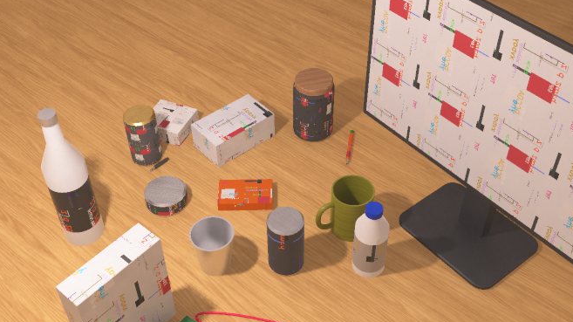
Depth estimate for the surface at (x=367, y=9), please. That's 1.9m.
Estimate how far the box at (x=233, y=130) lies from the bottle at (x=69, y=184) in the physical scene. Roughly 0.4m.
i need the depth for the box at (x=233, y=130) I'd estimate 1.5m.
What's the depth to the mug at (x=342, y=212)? Depth: 1.3m.
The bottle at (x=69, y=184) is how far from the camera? The depth is 1.2m.
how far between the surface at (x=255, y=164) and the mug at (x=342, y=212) Roughly 0.3m.
